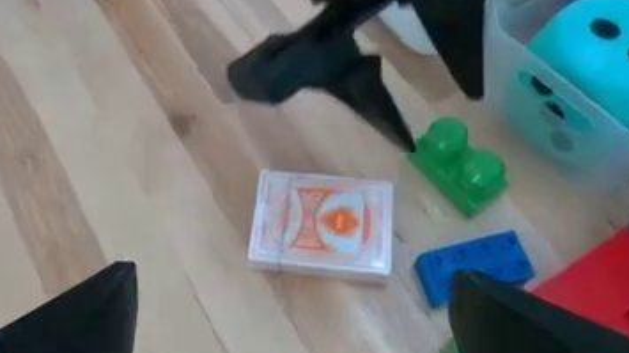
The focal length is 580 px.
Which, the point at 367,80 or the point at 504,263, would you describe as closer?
the point at 367,80

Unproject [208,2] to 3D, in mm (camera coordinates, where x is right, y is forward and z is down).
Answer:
(-93, 497, -151)

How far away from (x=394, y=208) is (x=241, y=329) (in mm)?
135

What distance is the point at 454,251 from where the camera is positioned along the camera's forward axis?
0.377 meters

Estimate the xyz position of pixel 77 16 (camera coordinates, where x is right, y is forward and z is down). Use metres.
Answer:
(-0.208, 0.485, -0.140)

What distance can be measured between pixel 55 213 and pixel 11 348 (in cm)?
36.5

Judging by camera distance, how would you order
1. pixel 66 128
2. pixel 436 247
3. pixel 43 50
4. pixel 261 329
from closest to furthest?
pixel 261 329
pixel 436 247
pixel 66 128
pixel 43 50

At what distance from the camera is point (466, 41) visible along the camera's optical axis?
33.0 centimetres

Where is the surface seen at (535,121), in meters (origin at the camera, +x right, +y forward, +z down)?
(0.148, 0.412, -0.037)

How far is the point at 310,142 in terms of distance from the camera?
43.5 cm

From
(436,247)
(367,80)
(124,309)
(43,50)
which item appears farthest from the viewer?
(43,50)

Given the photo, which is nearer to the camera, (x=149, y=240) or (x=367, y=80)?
(x=367, y=80)

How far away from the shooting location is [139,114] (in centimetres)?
44.1

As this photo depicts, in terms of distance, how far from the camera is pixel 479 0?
0.317 metres

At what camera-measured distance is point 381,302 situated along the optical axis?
1.247ft

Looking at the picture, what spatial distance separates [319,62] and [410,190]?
0.548 feet

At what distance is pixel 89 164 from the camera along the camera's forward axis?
41.8cm

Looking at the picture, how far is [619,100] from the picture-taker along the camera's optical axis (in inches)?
14.31

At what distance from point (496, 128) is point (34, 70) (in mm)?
370

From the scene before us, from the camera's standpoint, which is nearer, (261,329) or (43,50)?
(261,329)

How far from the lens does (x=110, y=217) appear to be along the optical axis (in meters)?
0.398

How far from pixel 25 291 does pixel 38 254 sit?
27 mm
